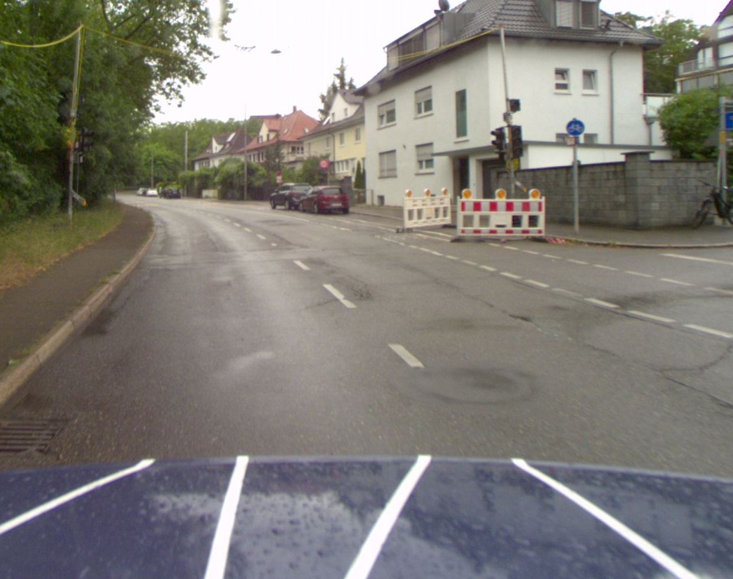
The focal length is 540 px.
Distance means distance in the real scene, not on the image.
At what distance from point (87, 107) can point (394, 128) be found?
20.4 metres

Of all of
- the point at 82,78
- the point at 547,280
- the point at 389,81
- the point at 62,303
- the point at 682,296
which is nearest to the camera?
the point at 62,303

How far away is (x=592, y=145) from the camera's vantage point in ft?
85.2

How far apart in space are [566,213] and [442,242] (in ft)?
15.3

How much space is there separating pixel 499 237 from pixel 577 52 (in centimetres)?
1512

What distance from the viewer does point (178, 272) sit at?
408 inches

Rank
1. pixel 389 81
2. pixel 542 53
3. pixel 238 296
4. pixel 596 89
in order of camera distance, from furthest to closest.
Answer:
1. pixel 389 81
2. pixel 596 89
3. pixel 542 53
4. pixel 238 296

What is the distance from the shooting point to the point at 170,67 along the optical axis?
71.8 ft

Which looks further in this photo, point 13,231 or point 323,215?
point 323,215

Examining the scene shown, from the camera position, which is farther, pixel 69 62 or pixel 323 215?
pixel 323 215

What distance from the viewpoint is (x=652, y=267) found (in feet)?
37.1

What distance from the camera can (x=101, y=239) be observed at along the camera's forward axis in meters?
14.8

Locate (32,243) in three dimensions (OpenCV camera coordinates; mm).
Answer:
(-6269, -742, 9101)

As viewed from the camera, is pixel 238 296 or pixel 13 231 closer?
pixel 238 296

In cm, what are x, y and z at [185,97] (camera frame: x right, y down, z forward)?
(-963, -1016, 2652)

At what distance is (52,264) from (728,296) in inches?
426

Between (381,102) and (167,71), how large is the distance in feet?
47.2

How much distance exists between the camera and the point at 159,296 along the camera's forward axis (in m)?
8.06

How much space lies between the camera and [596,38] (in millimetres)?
24546

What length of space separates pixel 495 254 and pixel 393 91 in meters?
20.9

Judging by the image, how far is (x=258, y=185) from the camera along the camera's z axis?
4951cm

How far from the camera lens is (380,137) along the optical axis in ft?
109

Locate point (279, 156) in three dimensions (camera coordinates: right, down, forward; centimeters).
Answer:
(-959, -1441, 5765)
